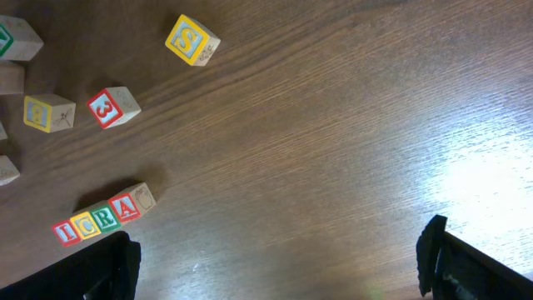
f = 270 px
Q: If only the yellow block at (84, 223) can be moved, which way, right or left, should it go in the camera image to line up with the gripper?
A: right
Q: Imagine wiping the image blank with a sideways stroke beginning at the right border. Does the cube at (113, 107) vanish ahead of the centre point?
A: no
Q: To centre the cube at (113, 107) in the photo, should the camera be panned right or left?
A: left
